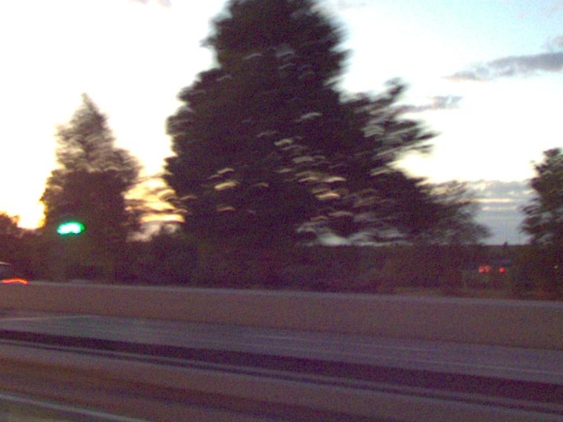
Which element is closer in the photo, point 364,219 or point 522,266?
point 364,219

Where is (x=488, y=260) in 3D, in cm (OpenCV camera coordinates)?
(1876, 448, 7449)

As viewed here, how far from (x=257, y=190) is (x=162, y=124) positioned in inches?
315

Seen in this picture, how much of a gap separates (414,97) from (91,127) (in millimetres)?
12199

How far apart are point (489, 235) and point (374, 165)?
172 feet

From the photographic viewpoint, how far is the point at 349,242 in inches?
1123

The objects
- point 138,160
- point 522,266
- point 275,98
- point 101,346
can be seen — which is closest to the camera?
point 101,346

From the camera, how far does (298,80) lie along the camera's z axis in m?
28.4

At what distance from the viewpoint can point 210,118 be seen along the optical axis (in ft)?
86.0

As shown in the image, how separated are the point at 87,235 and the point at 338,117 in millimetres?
10696

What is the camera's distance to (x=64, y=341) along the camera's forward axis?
13.2 meters

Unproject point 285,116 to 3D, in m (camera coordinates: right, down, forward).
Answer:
(0.08, -3.02, 26.22)

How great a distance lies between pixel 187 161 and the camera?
2639 cm

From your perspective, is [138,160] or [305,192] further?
[138,160]

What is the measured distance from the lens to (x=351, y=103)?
101ft

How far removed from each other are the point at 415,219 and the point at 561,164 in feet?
169

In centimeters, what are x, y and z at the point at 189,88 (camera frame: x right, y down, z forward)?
(-360, -459, 3023)

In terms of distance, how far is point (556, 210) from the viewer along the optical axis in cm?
7246

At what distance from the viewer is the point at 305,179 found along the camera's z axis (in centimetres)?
2647

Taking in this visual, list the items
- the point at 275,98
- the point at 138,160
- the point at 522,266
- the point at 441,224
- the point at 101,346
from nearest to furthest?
the point at 101,346
the point at 275,98
the point at 441,224
the point at 138,160
the point at 522,266

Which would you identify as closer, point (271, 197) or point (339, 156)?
point (271, 197)

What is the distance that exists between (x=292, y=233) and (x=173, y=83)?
327 inches

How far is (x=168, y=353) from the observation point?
11.8 metres
